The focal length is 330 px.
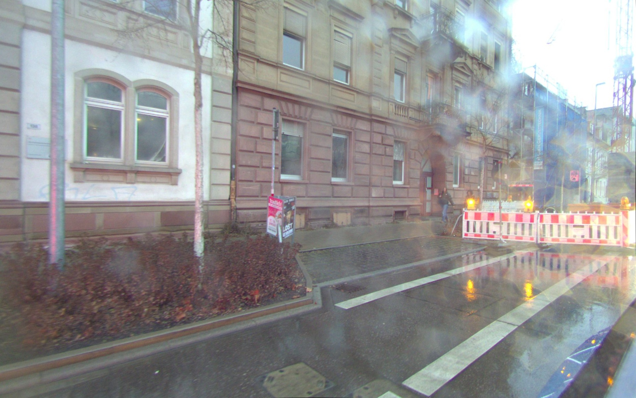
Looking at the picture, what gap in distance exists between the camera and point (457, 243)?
1022cm

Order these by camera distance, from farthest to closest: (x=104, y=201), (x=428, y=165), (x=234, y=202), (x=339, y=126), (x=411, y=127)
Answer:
(x=428, y=165)
(x=411, y=127)
(x=339, y=126)
(x=234, y=202)
(x=104, y=201)

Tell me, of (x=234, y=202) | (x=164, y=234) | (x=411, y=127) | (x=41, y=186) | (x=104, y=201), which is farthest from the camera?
(x=411, y=127)

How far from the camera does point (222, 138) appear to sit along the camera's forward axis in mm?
9399

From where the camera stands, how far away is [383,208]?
1388 centimetres

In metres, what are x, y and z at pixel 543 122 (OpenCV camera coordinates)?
(15.13, -4.56, 21.62)

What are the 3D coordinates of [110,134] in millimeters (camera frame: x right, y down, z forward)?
(-4877, -1395, 7870)

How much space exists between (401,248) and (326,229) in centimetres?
315

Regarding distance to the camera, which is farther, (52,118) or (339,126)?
(339,126)

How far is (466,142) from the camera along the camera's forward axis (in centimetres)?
1866

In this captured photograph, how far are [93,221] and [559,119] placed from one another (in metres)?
30.1

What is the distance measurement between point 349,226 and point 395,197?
10.9 feet

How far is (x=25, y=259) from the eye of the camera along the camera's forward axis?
4426 mm

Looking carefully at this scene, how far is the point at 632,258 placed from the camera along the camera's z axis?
9269mm

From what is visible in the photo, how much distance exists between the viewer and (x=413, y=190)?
15320mm

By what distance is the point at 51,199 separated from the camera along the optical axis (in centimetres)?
707

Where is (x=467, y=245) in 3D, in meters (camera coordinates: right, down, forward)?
(4.62, 1.47, 9.89)

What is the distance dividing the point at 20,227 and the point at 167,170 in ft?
10.0

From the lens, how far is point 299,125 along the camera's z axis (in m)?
11.4

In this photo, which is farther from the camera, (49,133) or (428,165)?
(428,165)

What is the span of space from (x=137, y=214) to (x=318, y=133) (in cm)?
636

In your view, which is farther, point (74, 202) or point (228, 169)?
point (228, 169)

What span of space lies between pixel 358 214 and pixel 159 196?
7361 mm
